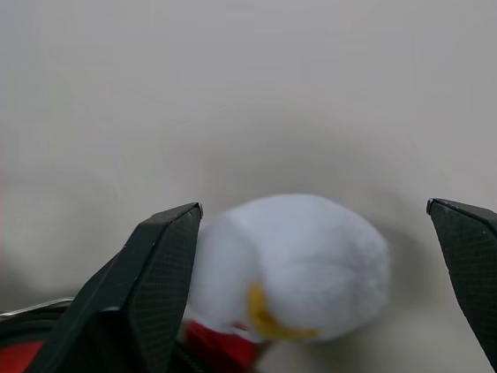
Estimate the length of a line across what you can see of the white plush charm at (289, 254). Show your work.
True size ≈ 4.4 cm
Opposite edges: (289, 194), (289, 340)
Size in the image = 340 - 194 = 146 px
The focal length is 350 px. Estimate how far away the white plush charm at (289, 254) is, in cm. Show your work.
Distance = focal length · true size / size in the image = 350 · 4.4 / 146 = 10.5 cm
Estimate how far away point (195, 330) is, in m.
0.109
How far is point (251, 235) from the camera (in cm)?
10.3
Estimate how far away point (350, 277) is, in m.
0.100
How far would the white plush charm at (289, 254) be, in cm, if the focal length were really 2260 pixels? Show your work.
Distance = focal length · true size / size in the image = 2260 · 4.4 / 146 = 68.1 cm
